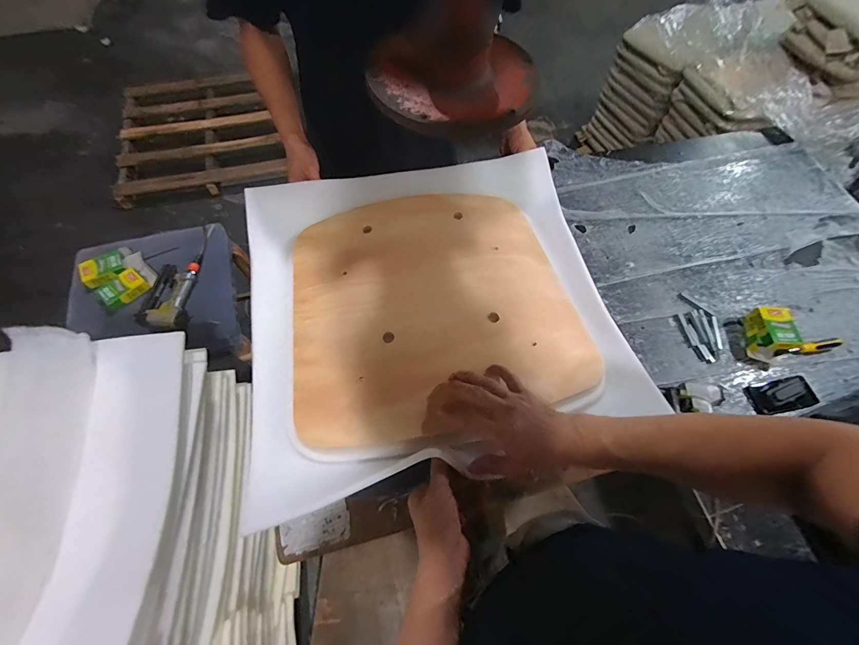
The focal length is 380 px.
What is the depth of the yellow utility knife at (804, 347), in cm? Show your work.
Opposite edges: (773, 353), (843, 343)
Actual span across the line of sight ≈ 19.0 cm
Span in pixels = √((843 - 773)² + (353 - 343)²) = 71 px
Distance = focal length · actual span / span in pixels = 380 · 19.0 / 71 = 101.7 cm
